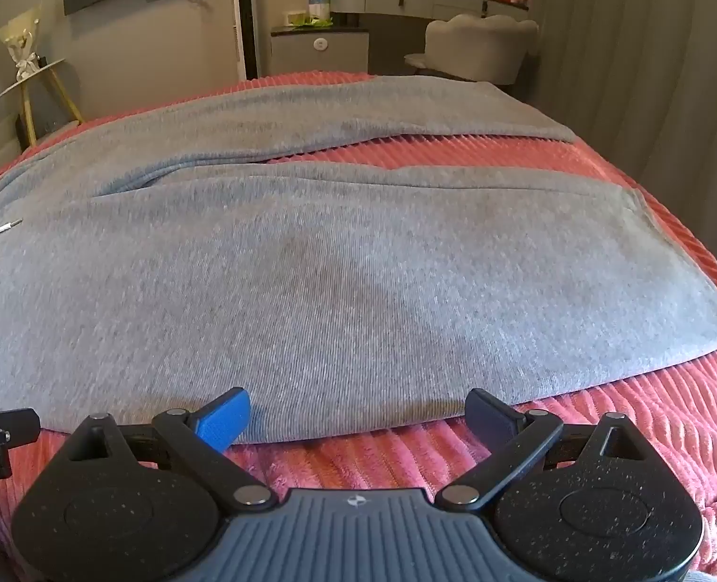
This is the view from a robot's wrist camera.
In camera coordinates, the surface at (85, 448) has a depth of 63 mm.
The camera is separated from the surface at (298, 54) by 1152 mm.
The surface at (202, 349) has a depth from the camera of 135 mm.
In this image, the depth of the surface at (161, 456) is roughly 76 mm.
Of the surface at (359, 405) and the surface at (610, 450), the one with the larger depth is the surface at (359, 405).
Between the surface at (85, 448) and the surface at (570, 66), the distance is 1520 mm.
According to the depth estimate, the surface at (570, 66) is 947 mm from the camera.
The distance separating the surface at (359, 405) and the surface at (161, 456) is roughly 79 mm.
